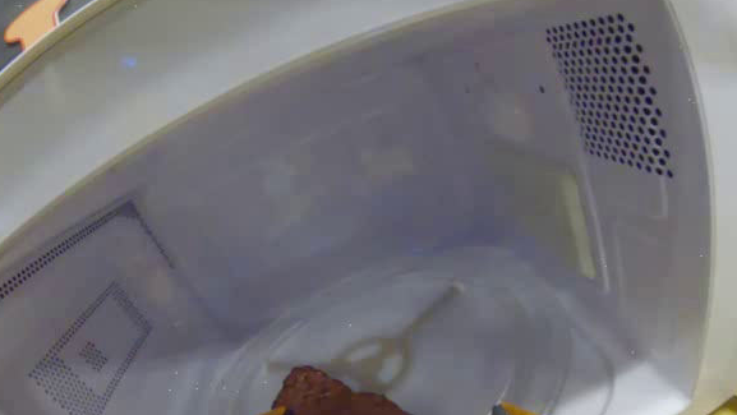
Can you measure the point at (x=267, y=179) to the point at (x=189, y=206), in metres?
Just about 0.085 m.
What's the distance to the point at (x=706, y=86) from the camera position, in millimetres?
Roughly 83 mm.
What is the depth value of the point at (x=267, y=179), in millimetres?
396 mm from the camera.
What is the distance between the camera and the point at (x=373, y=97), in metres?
The point at (x=373, y=97) sits about 0.381 m away.
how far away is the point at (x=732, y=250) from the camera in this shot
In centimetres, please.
Somewhere near 10.0 cm.
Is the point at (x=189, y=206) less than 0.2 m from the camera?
No.
